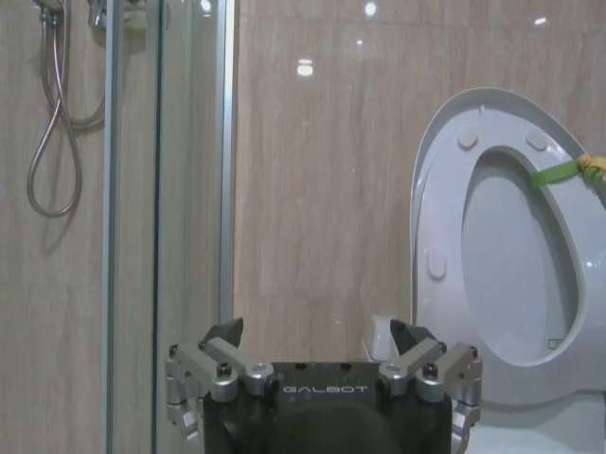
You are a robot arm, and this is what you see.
distance camera to point (539,285)	24.0 in
deeper object, point (227,209) vs point (121,421)	point (227,209)
range to point (176,288)	24.1 in
distance between point (121,421) and point (536,54)	48.2 in
